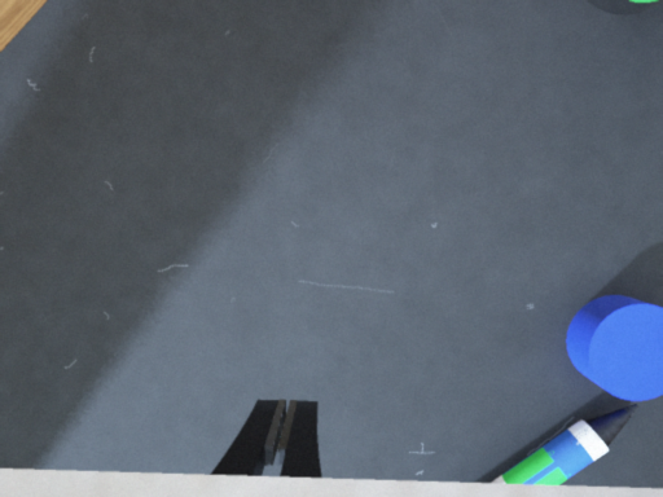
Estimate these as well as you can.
What's the distance to the marker at pixel (569, 451) from the camera position?
A: 14.4 centimeters
B: 39.5 centimeters
C: 65.3 centimeters
D: 23.9 centimeters
D
Find the distance between pixel (360, 413) and the marker at pixel (569, 451).
A: 11.2 centimeters
B: 17.9 centimeters
A
How far does the camera sit from pixel (308, 137)?
A: 81.0 centimeters
B: 24.3 centimeters
C: 44.4 centimeters
B
What's the z-distance of the cap at pixel (619, 346) from the camera?
A: 22.6 centimeters
B: 6.9 centimeters
C: 3.8 centimeters
D: 12.5 centimeters
A
What's the depth of pixel (5, 397) in this frame?
A: 13.7 centimeters
B: 26.2 centimeters
B
